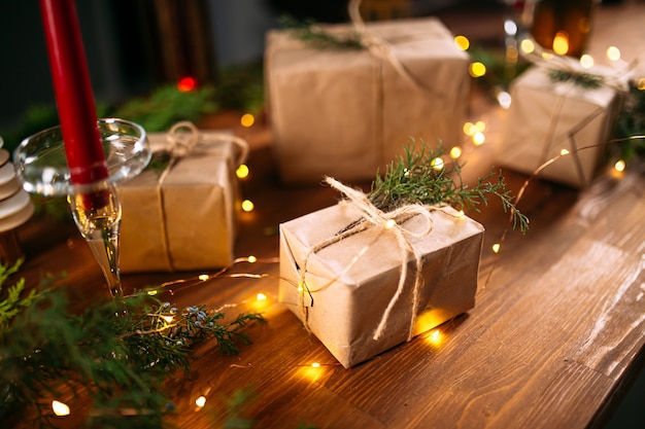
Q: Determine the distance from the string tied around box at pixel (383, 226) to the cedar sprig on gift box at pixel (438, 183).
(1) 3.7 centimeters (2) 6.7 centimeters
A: 2
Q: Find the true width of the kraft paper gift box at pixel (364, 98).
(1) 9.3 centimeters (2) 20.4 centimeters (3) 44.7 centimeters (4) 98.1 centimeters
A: 2
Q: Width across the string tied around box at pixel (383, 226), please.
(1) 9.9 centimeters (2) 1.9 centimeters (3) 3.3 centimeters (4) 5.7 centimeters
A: 1
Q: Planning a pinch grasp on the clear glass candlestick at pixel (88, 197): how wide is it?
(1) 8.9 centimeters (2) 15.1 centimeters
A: 1
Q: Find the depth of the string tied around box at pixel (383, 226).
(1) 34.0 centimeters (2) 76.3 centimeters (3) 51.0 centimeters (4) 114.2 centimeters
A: 2
